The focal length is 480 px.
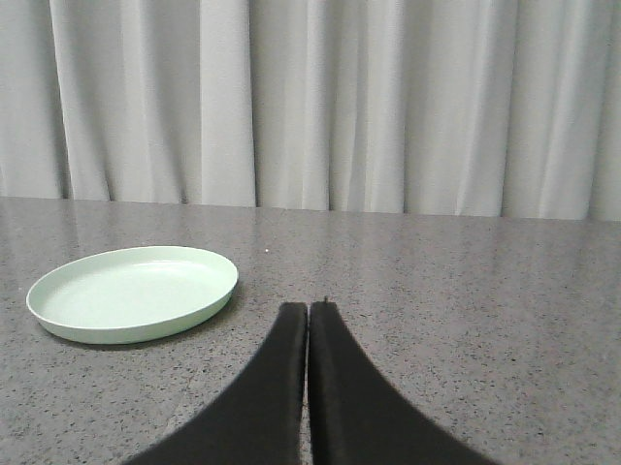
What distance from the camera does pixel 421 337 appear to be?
37.7 cm

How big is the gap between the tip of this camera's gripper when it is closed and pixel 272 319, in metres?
0.289

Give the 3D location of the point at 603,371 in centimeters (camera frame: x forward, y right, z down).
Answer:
(34.6, 21.0, 11.4)

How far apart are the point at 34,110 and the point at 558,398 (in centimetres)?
81.7

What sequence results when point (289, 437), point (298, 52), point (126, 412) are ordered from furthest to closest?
point (298, 52), point (126, 412), point (289, 437)

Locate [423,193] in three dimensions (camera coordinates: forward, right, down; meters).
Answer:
(0.802, 0.189, -0.035)

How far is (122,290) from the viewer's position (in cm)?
44.8

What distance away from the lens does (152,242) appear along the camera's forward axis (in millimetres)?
575

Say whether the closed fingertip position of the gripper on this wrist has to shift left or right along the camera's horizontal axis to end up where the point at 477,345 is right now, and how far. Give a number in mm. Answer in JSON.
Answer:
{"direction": "right", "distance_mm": 129}

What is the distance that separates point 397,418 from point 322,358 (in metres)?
0.022

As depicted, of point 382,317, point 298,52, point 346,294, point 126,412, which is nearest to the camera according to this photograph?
point 126,412

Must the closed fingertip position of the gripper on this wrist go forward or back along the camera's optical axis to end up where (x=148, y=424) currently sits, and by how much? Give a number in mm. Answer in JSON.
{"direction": "forward", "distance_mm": 160}

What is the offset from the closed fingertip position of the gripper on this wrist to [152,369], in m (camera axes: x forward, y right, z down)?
(0.213, -0.109, 0.078)

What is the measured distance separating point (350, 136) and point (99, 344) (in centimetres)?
53.2

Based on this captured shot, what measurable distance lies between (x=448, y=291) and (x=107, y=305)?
312 mm

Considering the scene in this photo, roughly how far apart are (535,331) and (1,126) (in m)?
0.817

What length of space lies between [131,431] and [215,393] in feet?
0.178

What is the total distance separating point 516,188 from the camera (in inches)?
31.18

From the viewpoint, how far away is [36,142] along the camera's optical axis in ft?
2.590

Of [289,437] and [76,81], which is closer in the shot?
[289,437]

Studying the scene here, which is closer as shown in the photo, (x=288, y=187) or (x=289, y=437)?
(x=289, y=437)

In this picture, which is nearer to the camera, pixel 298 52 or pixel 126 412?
pixel 126 412

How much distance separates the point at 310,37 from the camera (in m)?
0.717

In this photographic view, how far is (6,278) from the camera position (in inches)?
18.53

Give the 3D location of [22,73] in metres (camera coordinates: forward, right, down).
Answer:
(0.762, -0.454, -0.223)

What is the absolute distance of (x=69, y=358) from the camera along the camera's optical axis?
0.343 metres

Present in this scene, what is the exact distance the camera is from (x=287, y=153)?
0.784 metres
